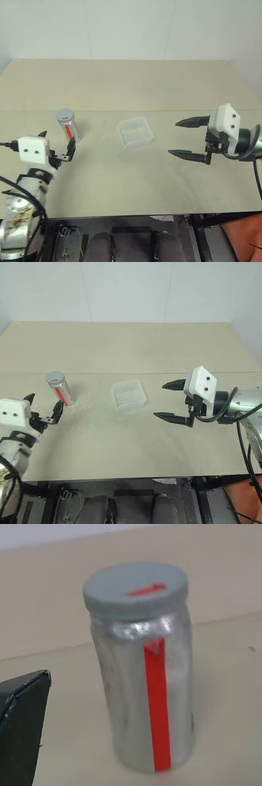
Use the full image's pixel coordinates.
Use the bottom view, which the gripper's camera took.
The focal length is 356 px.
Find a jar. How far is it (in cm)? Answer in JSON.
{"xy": [146, 689], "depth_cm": 17.7}
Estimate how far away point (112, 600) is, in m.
0.16
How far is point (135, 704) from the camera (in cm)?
18.4
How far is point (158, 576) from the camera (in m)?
0.17
